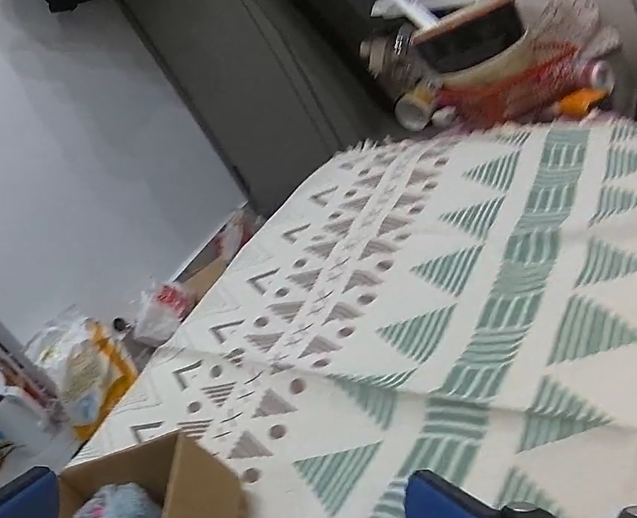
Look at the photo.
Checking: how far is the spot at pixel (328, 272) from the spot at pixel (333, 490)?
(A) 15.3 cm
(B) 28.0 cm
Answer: (B)
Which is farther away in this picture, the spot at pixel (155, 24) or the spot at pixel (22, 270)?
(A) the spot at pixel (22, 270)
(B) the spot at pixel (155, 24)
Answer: (B)
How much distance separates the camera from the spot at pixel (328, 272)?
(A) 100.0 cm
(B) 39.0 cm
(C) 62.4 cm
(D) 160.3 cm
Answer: (C)
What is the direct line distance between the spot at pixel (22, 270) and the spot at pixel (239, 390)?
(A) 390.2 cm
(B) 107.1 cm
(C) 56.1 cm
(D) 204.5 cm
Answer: (B)
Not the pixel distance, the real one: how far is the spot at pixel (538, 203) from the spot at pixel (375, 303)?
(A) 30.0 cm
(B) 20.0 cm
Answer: (B)
